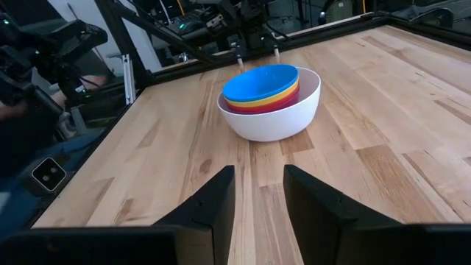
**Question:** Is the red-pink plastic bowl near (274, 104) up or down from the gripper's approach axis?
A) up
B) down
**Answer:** B) down

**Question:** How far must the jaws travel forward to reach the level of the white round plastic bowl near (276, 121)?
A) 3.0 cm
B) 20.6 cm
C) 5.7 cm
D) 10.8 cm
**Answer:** B) 20.6 cm

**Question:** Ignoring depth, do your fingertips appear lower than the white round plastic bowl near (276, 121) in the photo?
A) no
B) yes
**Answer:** B) yes

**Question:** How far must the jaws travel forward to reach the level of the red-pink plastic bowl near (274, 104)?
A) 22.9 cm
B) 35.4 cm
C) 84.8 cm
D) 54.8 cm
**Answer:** A) 22.9 cm

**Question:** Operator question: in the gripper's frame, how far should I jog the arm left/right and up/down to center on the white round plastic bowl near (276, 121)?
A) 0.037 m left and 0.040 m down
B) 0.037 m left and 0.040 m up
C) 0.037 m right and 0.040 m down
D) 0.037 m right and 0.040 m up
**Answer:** C) 0.037 m right and 0.040 m down

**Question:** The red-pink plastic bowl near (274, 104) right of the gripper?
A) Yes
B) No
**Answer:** A) Yes

